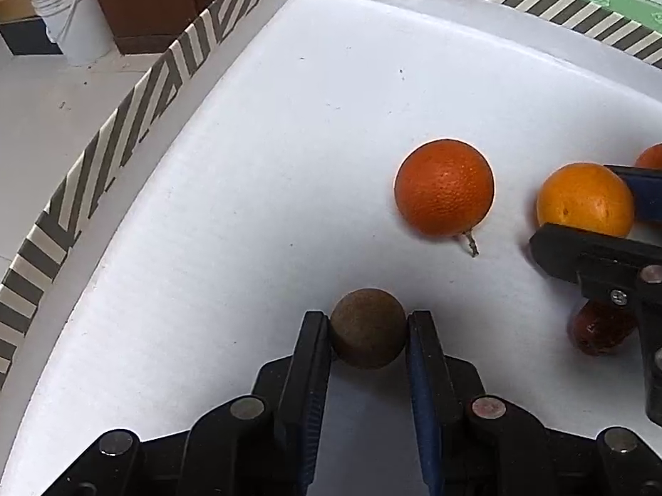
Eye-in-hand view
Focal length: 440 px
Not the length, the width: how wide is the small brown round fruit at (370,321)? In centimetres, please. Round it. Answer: Probably around 2 cm.
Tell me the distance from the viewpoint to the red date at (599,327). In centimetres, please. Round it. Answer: 12 cm.
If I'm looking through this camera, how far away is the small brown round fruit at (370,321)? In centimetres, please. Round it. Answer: About 11 cm.
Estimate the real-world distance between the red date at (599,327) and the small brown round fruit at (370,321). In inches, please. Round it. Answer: The distance is about 3 in.
